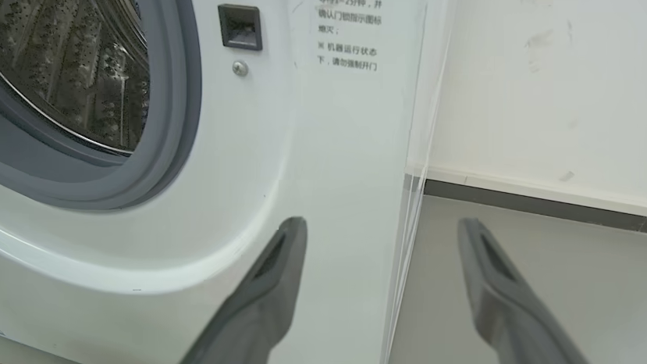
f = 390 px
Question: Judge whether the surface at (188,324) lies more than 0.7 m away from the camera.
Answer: No.

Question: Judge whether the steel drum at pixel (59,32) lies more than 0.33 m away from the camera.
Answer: Yes.

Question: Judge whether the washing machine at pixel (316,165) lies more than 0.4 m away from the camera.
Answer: No.

